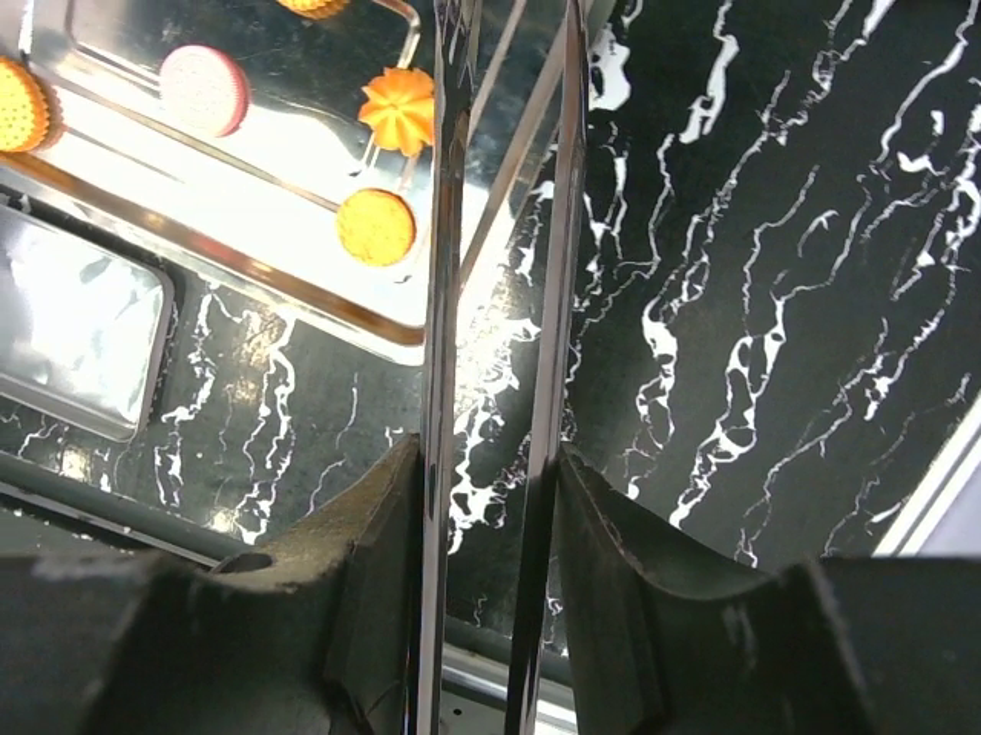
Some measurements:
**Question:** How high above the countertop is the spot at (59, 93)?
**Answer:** It's 0.0in up.

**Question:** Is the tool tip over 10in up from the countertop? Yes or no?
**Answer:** No

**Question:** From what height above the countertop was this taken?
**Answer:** The camera is at 13.3in.

